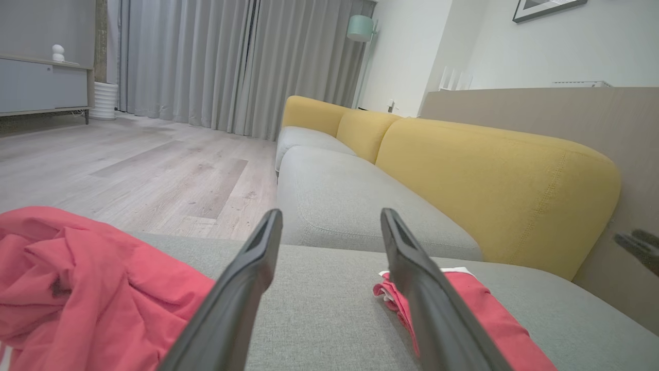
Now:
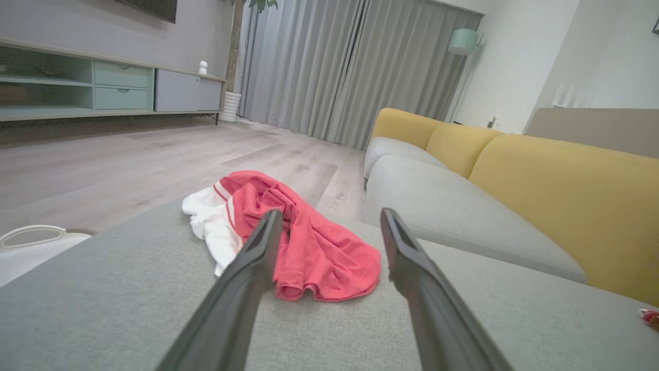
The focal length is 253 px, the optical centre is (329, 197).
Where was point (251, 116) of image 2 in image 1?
[137, 110]
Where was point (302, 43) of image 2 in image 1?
[191, 23]
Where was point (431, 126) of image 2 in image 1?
[339, 113]
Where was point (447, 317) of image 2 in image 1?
on the gripper
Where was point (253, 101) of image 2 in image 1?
[136, 92]
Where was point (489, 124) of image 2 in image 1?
[389, 109]
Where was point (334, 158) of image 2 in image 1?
[243, 152]
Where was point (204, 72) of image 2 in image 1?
[60, 59]
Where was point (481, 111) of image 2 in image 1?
[382, 96]
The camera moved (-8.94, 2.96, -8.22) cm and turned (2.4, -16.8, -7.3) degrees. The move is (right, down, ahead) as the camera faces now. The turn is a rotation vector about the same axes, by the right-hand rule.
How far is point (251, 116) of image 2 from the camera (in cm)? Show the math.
In image 1: (137, 110)
Lens distortion: too large to triangulate
Estimated depth ~ 369.6 cm
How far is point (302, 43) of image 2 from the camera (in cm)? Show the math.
In image 1: (191, 23)
Lens distortion: small
Corrected for the turn = (191, 23) rotated by (-2.4, 16.8, 7.3) degrees = (297, 43)
Disparity in x = 297 - 302 = -5 px, too small to triangulate
Estimated depth ~ 331.5 cm
